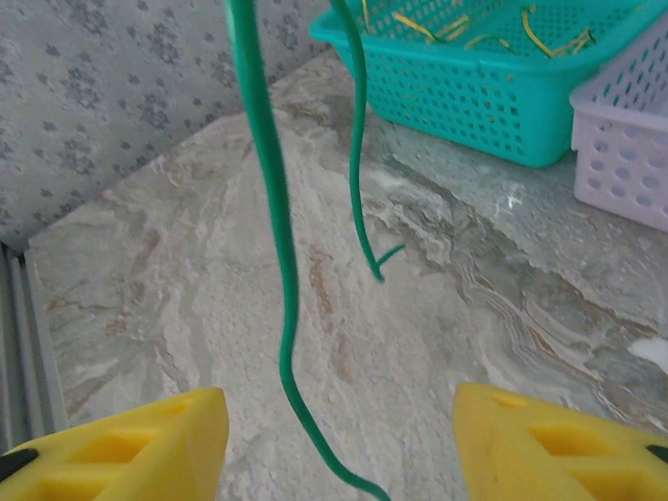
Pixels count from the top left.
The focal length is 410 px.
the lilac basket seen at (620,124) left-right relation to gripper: right
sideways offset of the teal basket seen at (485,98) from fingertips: right by 10.3 centimetres
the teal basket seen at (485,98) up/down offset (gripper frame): up by 4.8 centimetres
